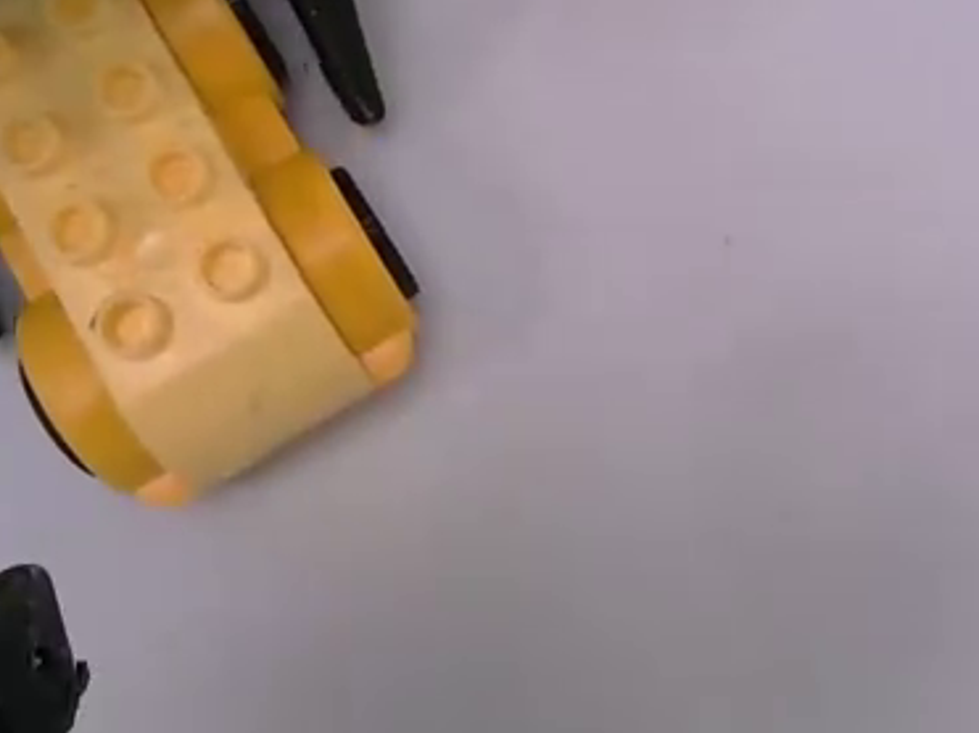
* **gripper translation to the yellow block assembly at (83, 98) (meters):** left 0.073, up 0.025, forward 0.077
